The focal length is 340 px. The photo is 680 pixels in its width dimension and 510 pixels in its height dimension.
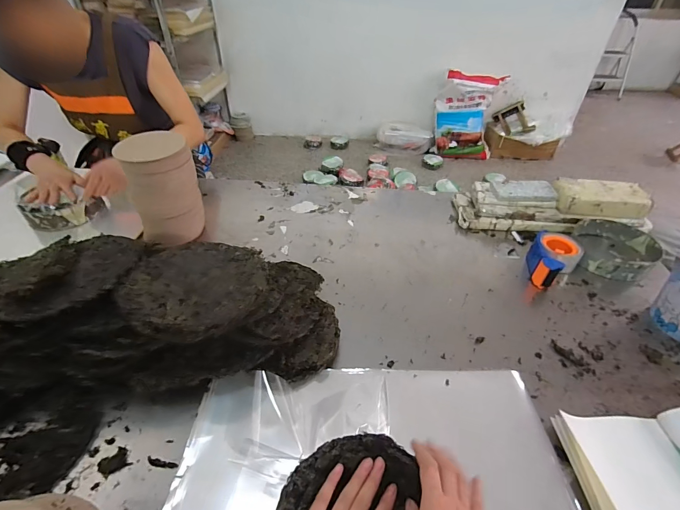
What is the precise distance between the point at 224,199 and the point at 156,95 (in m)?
0.345

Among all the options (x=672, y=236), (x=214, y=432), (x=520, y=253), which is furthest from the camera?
(x=672, y=236)

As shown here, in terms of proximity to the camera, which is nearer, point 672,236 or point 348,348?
point 348,348

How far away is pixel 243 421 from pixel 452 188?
2150 millimetres

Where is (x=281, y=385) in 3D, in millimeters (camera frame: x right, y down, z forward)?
(-82, 182, 482)

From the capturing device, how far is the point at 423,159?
280.1cm

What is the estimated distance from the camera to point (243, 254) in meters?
0.599

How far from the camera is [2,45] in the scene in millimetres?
847

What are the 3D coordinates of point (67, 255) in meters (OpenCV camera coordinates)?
(-0.439, 0.000, 0.556)

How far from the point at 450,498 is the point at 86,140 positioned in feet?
4.676

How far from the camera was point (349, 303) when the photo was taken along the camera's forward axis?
70.9 cm

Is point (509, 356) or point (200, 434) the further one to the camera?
point (509, 356)

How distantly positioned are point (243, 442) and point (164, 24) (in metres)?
2.591

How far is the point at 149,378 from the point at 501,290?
682 millimetres

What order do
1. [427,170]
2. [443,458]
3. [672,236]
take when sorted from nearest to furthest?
[443,458] → [672,236] → [427,170]

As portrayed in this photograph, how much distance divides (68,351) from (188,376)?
164 millimetres

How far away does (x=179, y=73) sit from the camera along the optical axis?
239.1 cm

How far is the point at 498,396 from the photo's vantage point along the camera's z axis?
0.528 meters

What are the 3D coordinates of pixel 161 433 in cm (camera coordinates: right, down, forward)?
(-26.3, 26.3, 50.8)

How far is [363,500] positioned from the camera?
383 mm

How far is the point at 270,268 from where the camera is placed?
0.675 metres

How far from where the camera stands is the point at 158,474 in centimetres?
46.9

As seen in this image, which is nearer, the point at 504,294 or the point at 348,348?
the point at 348,348
